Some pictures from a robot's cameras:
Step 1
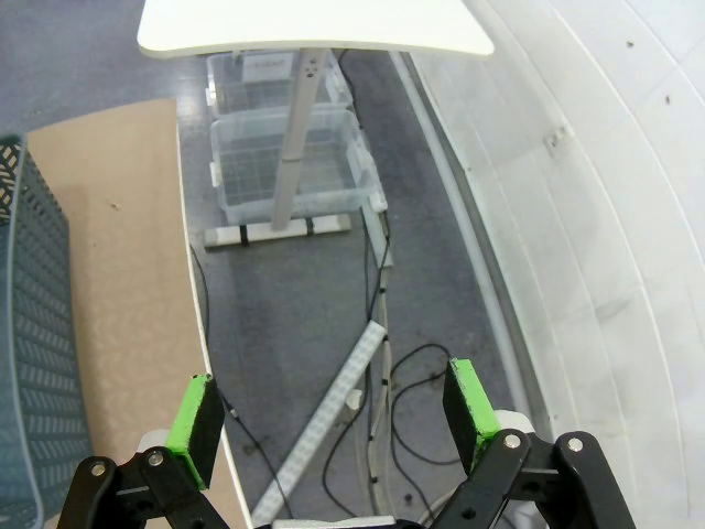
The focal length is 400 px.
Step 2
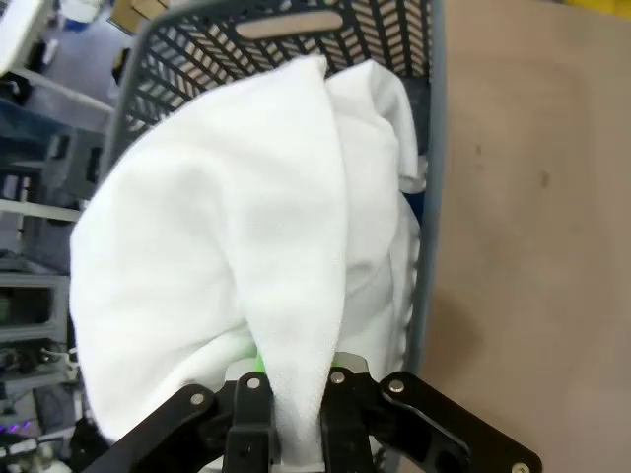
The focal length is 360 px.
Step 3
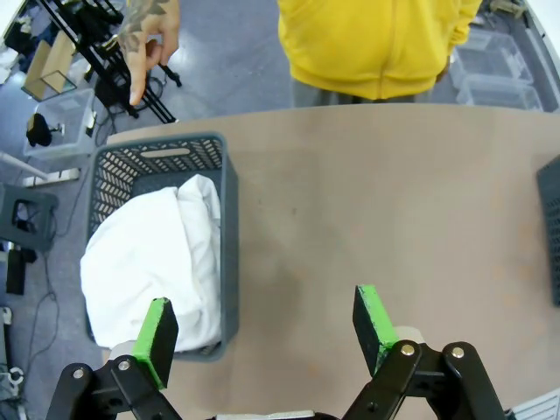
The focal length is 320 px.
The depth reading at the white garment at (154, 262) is 0.35m.
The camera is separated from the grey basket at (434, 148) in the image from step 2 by 0.15m.
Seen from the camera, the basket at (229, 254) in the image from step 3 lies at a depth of 0.43m.
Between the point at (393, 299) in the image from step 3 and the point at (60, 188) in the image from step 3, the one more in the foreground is the point at (393, 299) in the image from step 3.
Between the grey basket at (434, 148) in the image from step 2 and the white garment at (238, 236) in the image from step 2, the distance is 0.09m.
